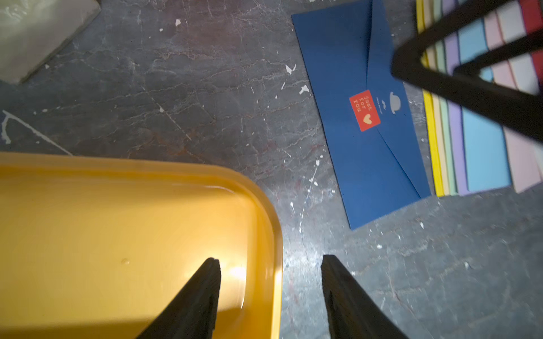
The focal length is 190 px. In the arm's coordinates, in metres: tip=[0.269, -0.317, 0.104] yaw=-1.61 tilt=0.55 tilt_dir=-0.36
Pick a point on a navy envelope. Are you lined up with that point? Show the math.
Navy envelope: pixel (361, 117)
Where the gripper would land: (253, 223)
Error right in the image ≈ 0.117 m
Error up in the image ≈ 0.101 m
Image right, in the arm's axes = (cos(yaw), sin(yaw)) = (cos(-1.61), sin(-1.61)) = (-0.039, -0.999)
Image up, in the arm's axes = (-sin(yaw), cos(yaw)) = (0.999, -0.039)
Move = error right × image right + error up × image up = 0.117 × (-0.039, -0.999) + 0.101 × (0.999, -0.039) = (0.096, -0.121) m
Goal = tip + move = (0.269, -0.317) + (0.096, -0.121) = (0.365, -0.438) m
Distance to move = √(0.096² + (-0.121)²) = 0.154 m
Lined up (within 0.02 m)? 0.154 ≥ 0.02, so no
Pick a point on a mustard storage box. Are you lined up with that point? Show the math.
Mustard storage box: pixel (118, 220)
Where the gripper would land: (253, 223)
Error right in the image ≈ -0.116 m
Error up in the image ≈ 0.007 m
Image right, in the arm's axes = (cos(yaw), sin(yaw)) = (cos(-1.61), sin(-1.61)) = (-0.039, -0.999)
Image up, in the arm's axes = (-sin(yaw), cos(yaw)) = (0.999, -0.039)
Move = error right × image right + error up × image up = -0.116 × (-0.039, -0.999) + 0.007 × (0.999, -0.039) = (0.012, 0.116) m
Goal = tip + move = (0.269, -0.317) + (0.012, 0.116) = (0.281, -0.201) m
Distance to move = √(0.012² + 0.116²) = 0.117 m
Lined up (within 0.02 m)? 0.117 ≥ 0.02, so no
